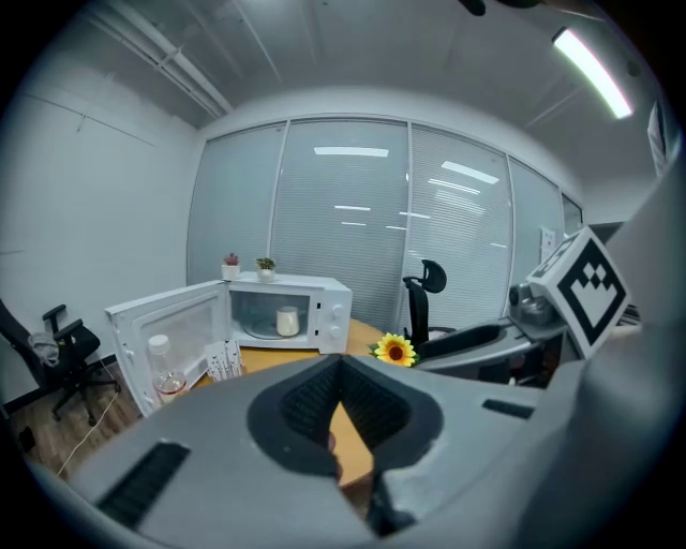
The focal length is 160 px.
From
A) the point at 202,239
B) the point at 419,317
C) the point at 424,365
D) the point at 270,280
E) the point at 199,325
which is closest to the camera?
the point at 424,365

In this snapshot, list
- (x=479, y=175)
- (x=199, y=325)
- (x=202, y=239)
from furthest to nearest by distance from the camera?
(x=202, y=239) → (x=479, y=175) → (x=199, y=325)

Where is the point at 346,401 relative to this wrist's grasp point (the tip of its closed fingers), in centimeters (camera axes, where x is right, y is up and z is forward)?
(-0.5, -3.2, -1.7)

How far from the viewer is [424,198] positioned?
1.15m

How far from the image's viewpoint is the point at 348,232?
48.48 inches

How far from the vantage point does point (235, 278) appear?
1.580 feet

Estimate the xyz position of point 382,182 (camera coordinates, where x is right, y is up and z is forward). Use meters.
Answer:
(0.314, 0.741, 1.173)

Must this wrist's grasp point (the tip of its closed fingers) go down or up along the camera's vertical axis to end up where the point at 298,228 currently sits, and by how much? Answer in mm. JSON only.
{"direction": "up", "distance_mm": 430}

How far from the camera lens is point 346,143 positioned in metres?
1.17

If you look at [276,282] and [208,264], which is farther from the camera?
[208,264]

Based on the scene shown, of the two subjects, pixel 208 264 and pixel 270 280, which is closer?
pixel 270 280

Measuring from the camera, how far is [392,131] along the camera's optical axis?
1.12 metres

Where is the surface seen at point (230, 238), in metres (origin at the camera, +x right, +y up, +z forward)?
(-1.033, 0.338, 1.301)

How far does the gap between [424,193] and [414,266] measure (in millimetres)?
606

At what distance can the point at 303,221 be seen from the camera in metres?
1.25

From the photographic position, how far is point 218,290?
1.380 feet

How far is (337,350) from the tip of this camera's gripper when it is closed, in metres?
0.51

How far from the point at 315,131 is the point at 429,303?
1.81 metres

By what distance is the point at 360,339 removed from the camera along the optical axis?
729mm

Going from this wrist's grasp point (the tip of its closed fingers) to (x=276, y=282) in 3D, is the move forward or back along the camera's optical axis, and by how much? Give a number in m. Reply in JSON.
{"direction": "forward", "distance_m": 0.417}

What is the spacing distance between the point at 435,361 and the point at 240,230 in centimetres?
161.5

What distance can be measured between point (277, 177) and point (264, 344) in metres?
1.35

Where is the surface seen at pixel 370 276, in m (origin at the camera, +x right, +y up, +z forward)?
(0.214, -0.008, 1.245)

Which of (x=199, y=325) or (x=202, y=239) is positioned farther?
(x=202, y=239)

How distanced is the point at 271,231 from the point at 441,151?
1658 mm

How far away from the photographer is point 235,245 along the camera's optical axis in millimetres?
1303

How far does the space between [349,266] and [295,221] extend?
1.906 ft
